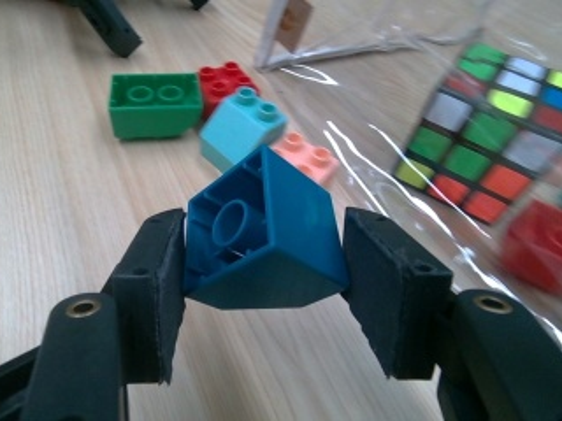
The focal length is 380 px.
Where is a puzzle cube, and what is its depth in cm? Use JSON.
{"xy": [497, 132], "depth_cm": 16.1}
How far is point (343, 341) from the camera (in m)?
0.151
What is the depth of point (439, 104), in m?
0.169
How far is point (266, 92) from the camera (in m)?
0.252
